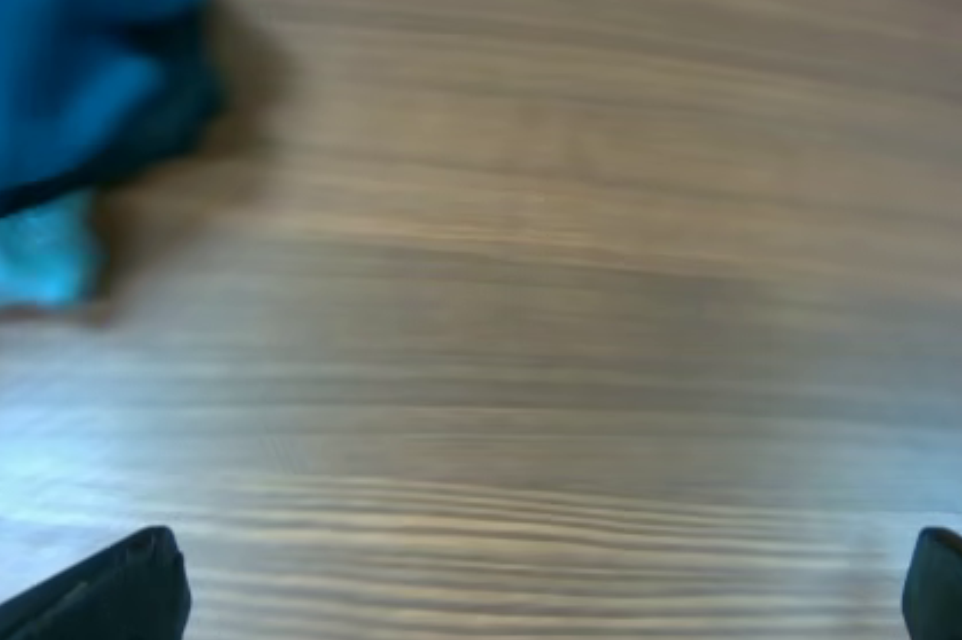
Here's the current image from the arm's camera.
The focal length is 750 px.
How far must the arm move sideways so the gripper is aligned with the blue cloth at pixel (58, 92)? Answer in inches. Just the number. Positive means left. 7.5
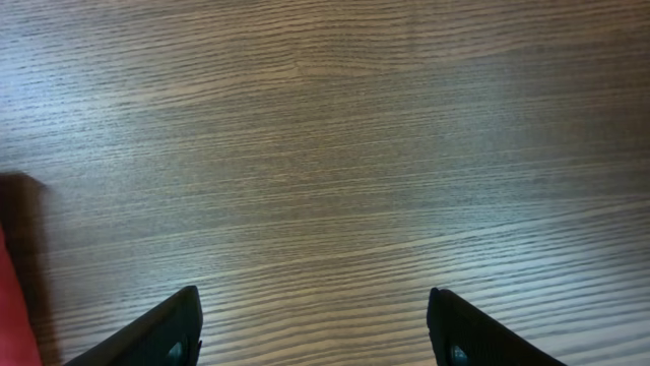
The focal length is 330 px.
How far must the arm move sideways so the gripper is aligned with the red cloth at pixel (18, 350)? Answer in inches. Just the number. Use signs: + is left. 7.9
